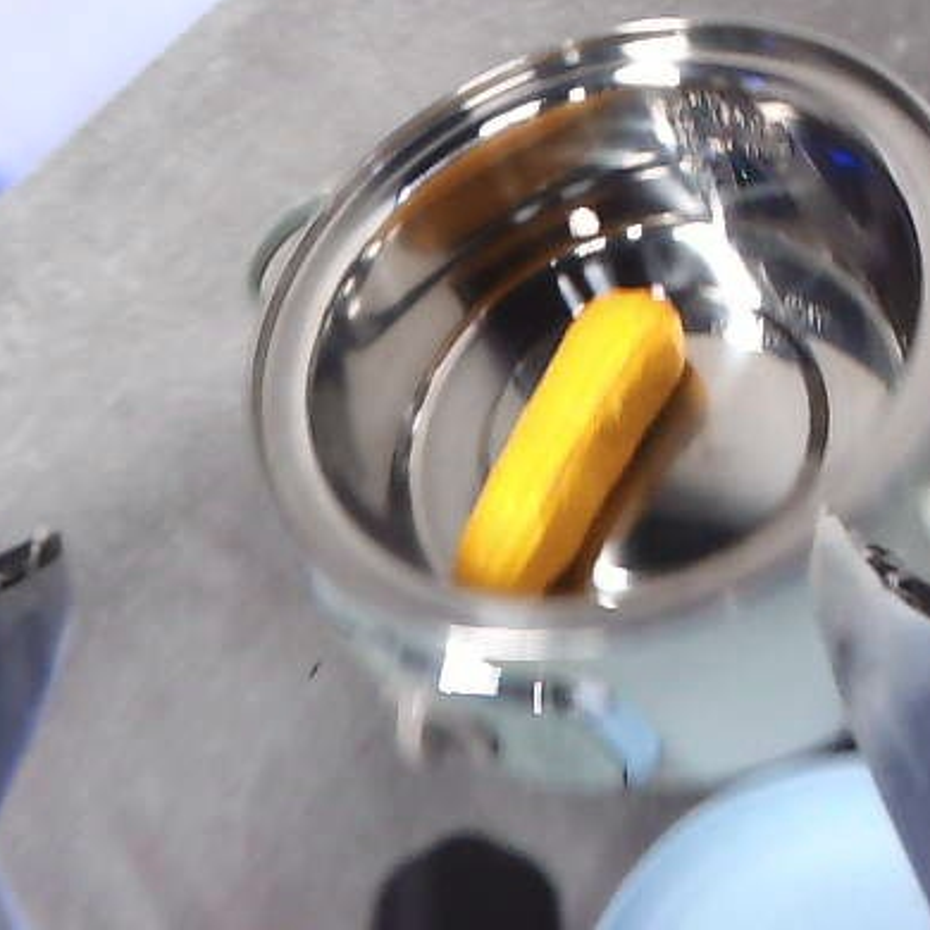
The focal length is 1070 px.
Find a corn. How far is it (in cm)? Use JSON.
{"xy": [575, 442], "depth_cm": 36.8}
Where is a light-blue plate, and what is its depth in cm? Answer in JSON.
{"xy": [742, 862], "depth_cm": 34.1}
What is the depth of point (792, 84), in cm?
35.5
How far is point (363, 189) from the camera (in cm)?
41.3
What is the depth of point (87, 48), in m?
1.478
